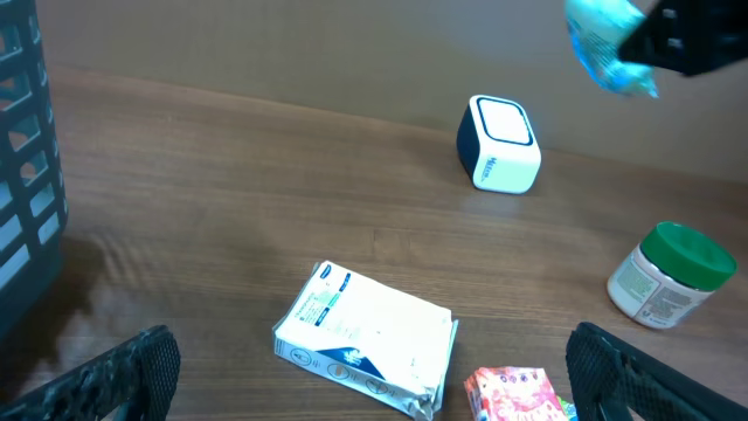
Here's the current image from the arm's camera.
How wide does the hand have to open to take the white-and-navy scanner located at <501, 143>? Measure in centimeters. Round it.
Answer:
It measures about 11 centimeters.
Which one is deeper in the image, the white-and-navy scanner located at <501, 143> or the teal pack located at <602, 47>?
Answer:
It's the white-and-navy scanner.
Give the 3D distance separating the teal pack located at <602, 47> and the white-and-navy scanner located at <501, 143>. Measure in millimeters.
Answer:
Roughly 171 millimeters in a straight line.
